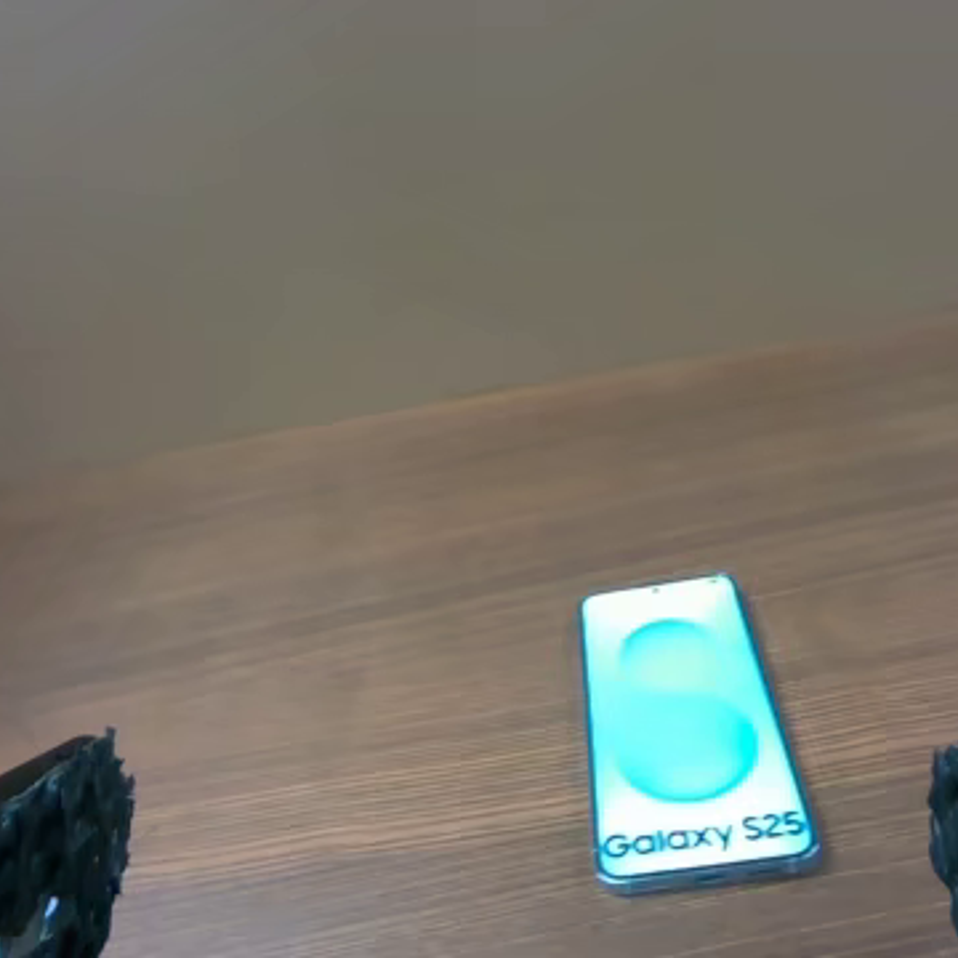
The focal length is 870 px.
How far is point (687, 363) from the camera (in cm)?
61.1
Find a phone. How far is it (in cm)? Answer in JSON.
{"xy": [701, 810], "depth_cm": 28.4}
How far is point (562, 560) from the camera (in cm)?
42.8
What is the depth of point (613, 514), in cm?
45.7
